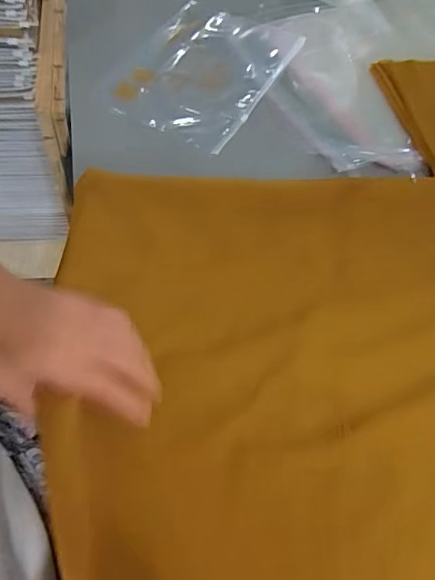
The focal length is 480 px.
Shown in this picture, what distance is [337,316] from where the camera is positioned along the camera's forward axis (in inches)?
18.85

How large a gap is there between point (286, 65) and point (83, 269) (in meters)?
0.44

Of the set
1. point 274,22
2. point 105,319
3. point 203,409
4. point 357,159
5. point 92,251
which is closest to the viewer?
point 105,319

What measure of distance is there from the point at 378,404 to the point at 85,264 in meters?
0.31

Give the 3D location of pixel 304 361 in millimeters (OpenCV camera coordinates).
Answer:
(84, 68, 458)

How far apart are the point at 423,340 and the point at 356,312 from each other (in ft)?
0.23

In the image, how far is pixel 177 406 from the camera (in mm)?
430

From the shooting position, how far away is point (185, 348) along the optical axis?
461 mm

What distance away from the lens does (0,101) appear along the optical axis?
699mm

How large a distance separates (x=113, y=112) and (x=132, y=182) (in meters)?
0.15

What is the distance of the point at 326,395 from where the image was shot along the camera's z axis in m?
0.44

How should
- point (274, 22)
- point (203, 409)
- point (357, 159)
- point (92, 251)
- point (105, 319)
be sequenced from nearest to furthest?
point (105, 319) < point (203, 409) < point (92, 251) < point (357, 159) < point (274, 22)

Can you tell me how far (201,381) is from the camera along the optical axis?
44.8 centimetres

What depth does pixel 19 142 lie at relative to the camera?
0.77 meters

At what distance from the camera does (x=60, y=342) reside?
0.36 m

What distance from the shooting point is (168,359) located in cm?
45.6

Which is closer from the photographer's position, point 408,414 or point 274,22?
point 408,414

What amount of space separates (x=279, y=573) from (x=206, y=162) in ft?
1.48

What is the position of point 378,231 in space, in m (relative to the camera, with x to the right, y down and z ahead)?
(0.180, -0.065, 0.525)

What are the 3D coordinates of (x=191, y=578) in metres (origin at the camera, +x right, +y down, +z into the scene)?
(-0.018, 0.207, 0.351)

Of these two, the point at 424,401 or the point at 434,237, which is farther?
the point at 434,237

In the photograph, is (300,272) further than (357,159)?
No

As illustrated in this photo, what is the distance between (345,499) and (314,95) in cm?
53.9
